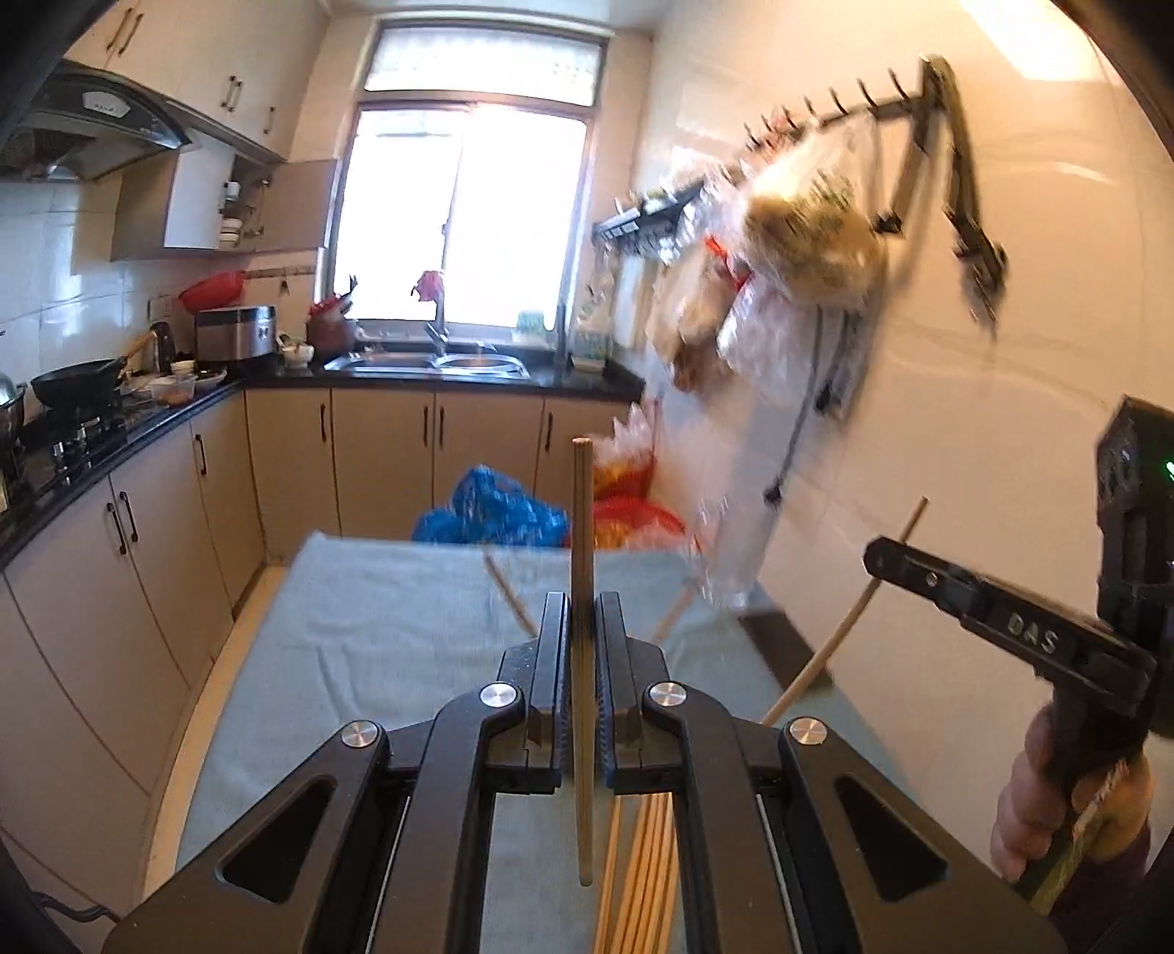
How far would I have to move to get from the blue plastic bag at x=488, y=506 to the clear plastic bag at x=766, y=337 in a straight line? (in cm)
Approximately 68.4 centimetres.

